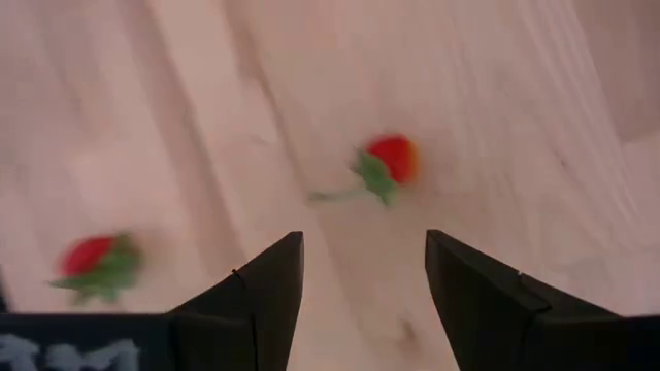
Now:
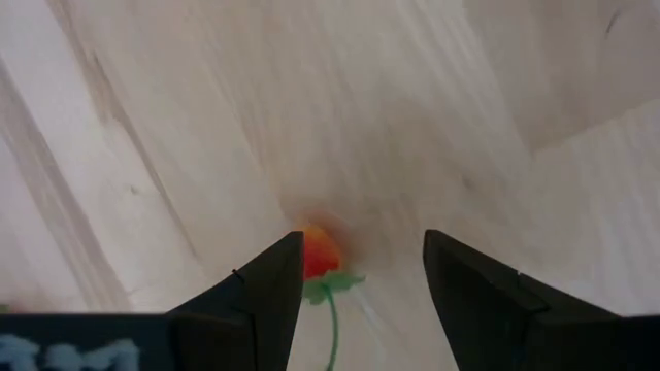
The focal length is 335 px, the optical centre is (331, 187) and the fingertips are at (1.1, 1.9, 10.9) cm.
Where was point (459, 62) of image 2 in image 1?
[568, 57]
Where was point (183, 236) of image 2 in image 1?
[299, 184]
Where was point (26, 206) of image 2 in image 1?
[157, 149]
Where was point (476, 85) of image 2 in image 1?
[581, 79]
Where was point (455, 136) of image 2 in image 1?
[557, 121]
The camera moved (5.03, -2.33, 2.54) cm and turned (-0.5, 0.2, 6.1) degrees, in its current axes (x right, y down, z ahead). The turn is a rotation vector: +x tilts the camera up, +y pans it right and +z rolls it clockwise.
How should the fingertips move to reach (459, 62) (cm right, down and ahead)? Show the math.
In image 1: (568, 57)
Lens distortion: small
Corrected for the turn = (568, 57) rotated by (0.5, -0.2, -6.1) degrees = (552, 29)
Parallax in x = 552 - 459 = 93 px
Pixels from centre = 552 - 331 = 221 px
Depth = (focal length · move right - pixels from centre · move ahead) / parallax = (335 · 5.03 - 221 · 2.54) / 93 = (1685.05 - 561.34) / 93 = 1123.71 / 93 = 12.1 cm
Right of the camera = (x - centre x) · depth / focal length = (459 - 331) · 12.1 / 335 = 4.6 cm
Down from the camera = (y - centre y) · depth / focal length = (62 - 187) · 12.1 / 335 = -4.5 cm
From the fingertips = (right, down, depth) - fingertips = (4.6, -4.5, 12.1) - (1.1, 1.9, 10.9) = (3.5, -6.4, 1.2) cm
Between the fingers? no
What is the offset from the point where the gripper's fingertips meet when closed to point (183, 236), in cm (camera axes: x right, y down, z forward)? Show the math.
In image 1: (299, 184)
Lens distortion: small
Corrected for the turn = (299, 184) rotated by (0.5, -0.2, -6.1) degrees = (298, 185)
Parallax in x = 298 - 183 = 115 px
Pixels from centre = 298 - 331 = -33 px
Depth = (focal length · move right - pixels from centre · move ahead) / parallax = (335 · 5.03 - (-33) · 2.54) / 115 = (1685.05 - (-83.82)) / 115 = 1768.87 / 115 = 15.4 cm
Right of the camera = (x - centre x) · depth / focal length = (183 - 331) · 15.4 / 335 = -6.8 cm
Down from the camera = (y - centre y) · depth / focal length = (236 - 187) · 15.4 / 335 = 2.3 cm
From the fingertips = (right, down, depth) - fingertips = (-6.8, 2.3, 15.4) - (1.1, 1.9, 10.9) = (-7.9, 0.4, 4.5) cm
Between the fingers? no
